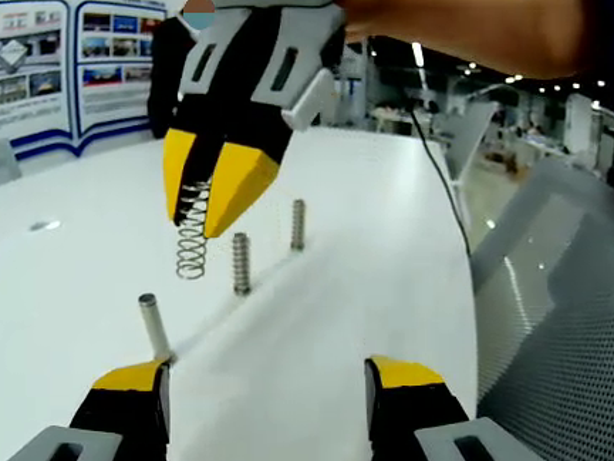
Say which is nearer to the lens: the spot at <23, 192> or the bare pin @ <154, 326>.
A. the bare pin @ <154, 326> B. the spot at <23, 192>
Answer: A. the bare pin @ <154, 326>
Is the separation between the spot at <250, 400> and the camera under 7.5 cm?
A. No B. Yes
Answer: A. No
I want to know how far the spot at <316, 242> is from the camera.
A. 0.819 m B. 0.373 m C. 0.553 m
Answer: B. 0.373 m
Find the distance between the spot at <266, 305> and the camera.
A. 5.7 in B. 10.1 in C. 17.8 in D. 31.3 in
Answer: B. 10.1 in
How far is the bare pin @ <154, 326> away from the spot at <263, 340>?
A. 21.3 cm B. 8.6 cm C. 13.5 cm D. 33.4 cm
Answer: B. 8.6 cm
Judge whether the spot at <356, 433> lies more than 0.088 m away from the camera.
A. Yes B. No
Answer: A. Yes
